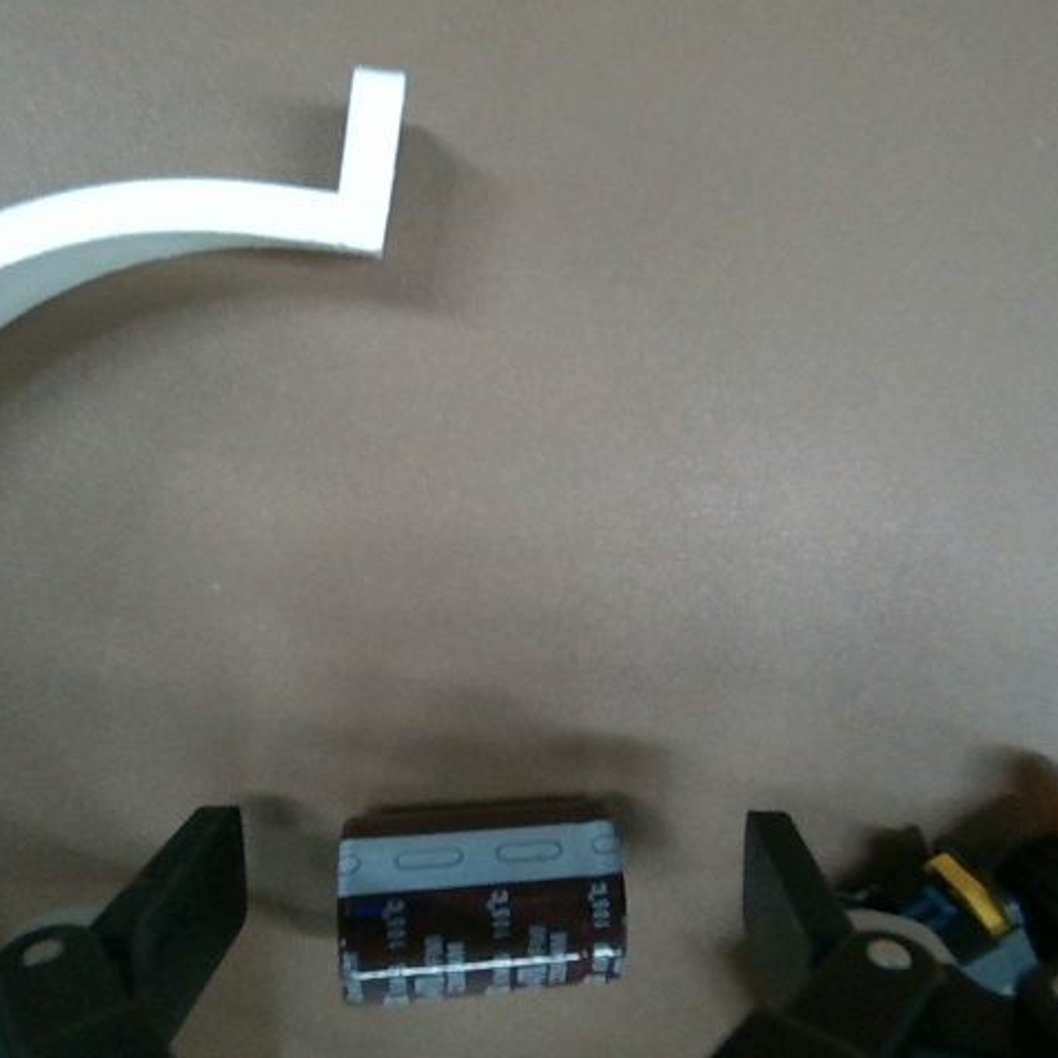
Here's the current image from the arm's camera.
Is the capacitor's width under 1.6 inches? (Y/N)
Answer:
Y
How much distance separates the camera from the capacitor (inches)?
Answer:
5.2 inches
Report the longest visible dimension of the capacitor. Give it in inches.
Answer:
1.8 inches
